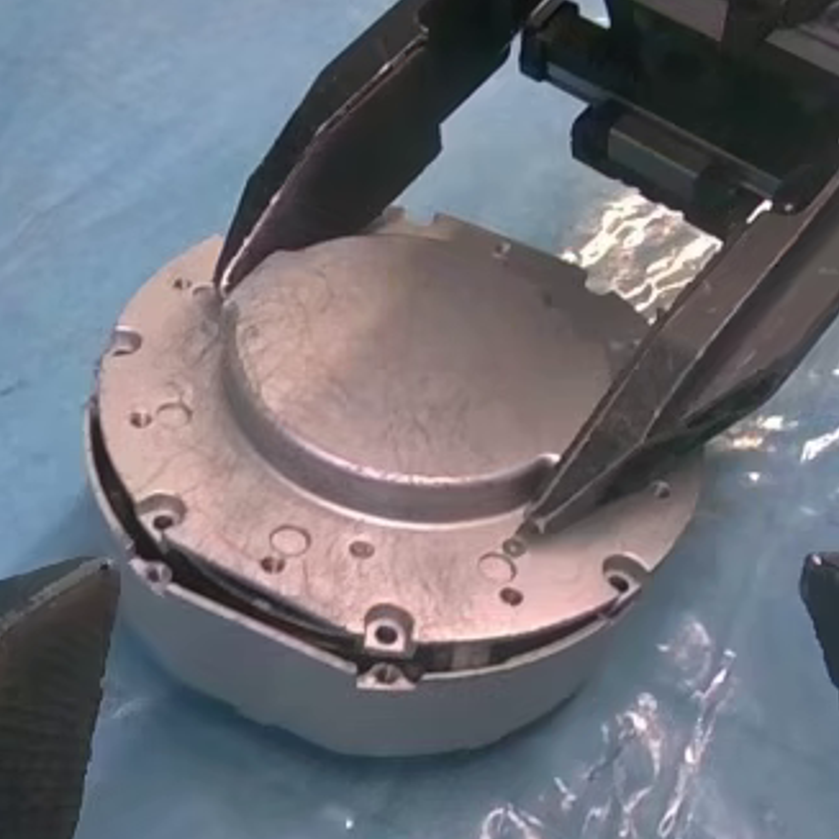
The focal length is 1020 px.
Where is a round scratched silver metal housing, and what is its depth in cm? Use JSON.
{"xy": [327, 442], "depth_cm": 13.9}
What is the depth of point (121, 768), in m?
0.16
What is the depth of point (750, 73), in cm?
15.8
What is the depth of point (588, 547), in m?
0.14
